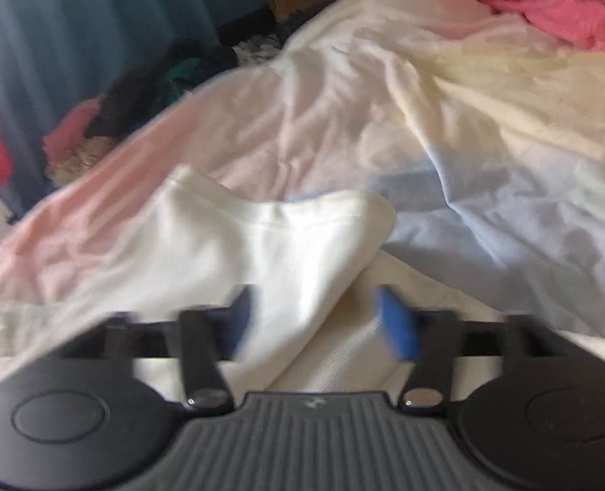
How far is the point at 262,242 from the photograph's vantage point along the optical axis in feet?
0.829

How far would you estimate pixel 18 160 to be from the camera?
105.4 cm

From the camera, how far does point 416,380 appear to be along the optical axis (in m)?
0.064

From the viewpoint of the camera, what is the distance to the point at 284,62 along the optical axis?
1.645 feet

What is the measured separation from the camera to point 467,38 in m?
0.433

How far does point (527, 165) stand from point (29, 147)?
1.551 meters

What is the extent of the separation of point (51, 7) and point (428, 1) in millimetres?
1371

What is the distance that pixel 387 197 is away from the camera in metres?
0.289

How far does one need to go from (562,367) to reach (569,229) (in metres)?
0.206

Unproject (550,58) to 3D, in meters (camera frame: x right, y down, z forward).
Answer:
(0.321, -0.233, 0.349)

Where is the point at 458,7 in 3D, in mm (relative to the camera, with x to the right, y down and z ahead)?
(257, -390, 476)

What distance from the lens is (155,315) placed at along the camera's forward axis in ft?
0.797

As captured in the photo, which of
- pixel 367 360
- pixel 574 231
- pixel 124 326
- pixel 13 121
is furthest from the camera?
pixel 13 121

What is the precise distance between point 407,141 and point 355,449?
1.056 feet

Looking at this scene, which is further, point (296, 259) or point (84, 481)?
point (296, 259)

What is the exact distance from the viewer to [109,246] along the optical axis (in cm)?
35.6

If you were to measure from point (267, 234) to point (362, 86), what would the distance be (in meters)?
0.248

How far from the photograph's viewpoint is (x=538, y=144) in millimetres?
271

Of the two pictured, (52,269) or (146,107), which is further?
(146,107)

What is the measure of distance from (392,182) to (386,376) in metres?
0.183

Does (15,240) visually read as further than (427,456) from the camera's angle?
Yes

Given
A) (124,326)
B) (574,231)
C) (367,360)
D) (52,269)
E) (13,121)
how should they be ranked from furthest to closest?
(13,121)
(52,269)
(574,231)
(367,360)
(124,326)

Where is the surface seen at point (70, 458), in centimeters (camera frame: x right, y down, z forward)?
(-3.5, 3.3, 4.1)
